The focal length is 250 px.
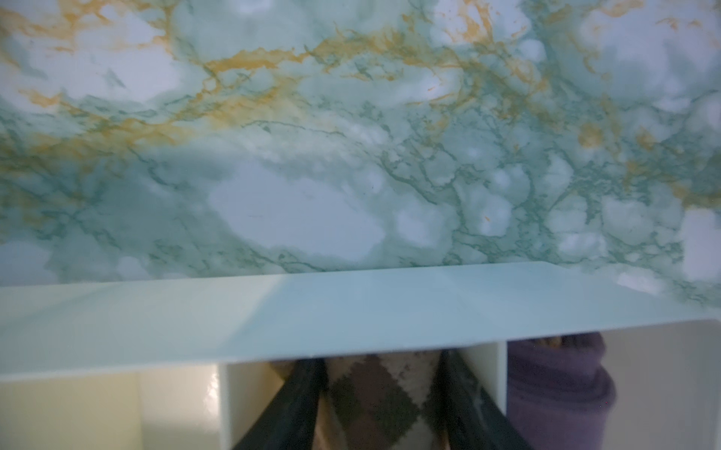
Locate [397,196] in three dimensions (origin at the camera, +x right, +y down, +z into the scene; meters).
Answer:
(0.009, -0.011, 0.130)

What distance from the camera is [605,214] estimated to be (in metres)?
0.144

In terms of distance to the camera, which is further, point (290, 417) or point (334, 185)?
point (334, 185)

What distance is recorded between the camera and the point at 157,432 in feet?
0.399

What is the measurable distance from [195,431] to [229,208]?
105 mm

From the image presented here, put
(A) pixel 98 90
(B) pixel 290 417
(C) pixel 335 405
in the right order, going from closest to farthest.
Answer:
(B) pixel 290 417 < (C) pixel 335 405 < (A) pixel 98 90

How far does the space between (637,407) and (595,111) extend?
0.171m

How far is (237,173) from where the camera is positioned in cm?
12.1

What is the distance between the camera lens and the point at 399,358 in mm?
78

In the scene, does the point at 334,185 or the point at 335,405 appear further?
the point at 334,185

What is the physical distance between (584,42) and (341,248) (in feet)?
0.543

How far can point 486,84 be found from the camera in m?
0.131

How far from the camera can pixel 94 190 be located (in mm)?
115

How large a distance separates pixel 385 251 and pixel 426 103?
0.074 meters

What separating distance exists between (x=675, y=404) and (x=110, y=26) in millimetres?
363

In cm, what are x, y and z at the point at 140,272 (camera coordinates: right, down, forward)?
(-11.4, 2.4, 11.9)

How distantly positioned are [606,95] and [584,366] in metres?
0.136

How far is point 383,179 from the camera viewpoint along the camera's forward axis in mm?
129

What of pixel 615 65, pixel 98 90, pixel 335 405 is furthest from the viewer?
pixel 615 65

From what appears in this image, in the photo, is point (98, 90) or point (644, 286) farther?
point (644, 286)

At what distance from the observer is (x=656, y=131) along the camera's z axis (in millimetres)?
144

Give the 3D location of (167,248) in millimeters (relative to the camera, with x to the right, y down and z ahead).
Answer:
(-102, 13, 120)

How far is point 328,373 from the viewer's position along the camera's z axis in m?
0.083
